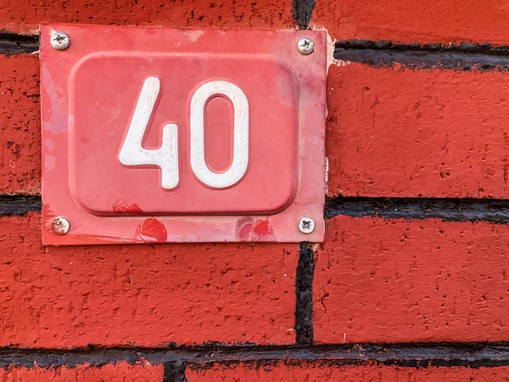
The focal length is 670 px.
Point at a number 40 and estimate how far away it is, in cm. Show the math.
Position in the image: (197, 137)
Edge pixels: (124, 140), (248, 135)
Size in pixels = sqrt((248 - 124)^2 + (140 - 135)^2) = 124 px
Actual size: about 6.3 cm
Distance = focal length * actual size / size in pixels = 670 * 6.3 / 124 = 34.0 cm
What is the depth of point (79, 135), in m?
0.336
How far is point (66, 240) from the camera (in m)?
0.343
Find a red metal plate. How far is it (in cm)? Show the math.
Position in the image: (170, 147)
Edge pixels: (43, 132), (323, 137)
Size in pixels = sqrt((323 - 43)^2 + (137 - 132)^2) = 280 px
Actual size: about 14.3 cm
Distance = focal length * actual size / size in pixels = 670 * 14.3 / 280 = 34.2 cm
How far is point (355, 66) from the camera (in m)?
0.352
